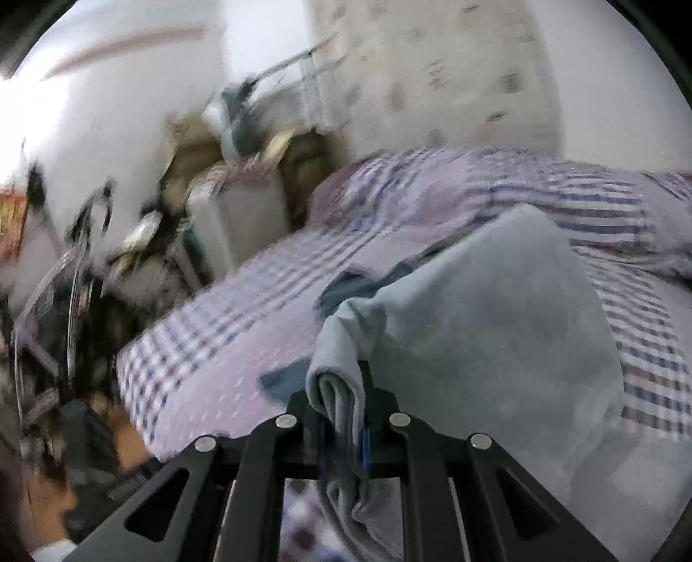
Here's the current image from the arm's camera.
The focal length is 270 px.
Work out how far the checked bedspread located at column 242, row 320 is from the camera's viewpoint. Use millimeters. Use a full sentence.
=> The estimated depth of the checked bedspread located at column 242, row 320 from the camera is 561 millimeters.
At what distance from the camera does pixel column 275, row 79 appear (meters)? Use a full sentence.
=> The range from the camera to pixel column 275, row 79 is 1.195 meters.
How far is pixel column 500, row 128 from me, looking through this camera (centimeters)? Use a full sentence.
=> Pixel column 500, row 128 is at a depth of 84.9 centimeters.
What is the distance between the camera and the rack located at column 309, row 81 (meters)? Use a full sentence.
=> From the viewpoint of this photo, the rack located at column 309, row 81 is 1.197 meters away.
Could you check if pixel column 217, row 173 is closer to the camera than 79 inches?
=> yes
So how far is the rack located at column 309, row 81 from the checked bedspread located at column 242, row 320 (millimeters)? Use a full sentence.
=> Between the rack located at column 309, row 81 and the checked bedspread located at column 242, row 320, the distance is 1508 millimeters.
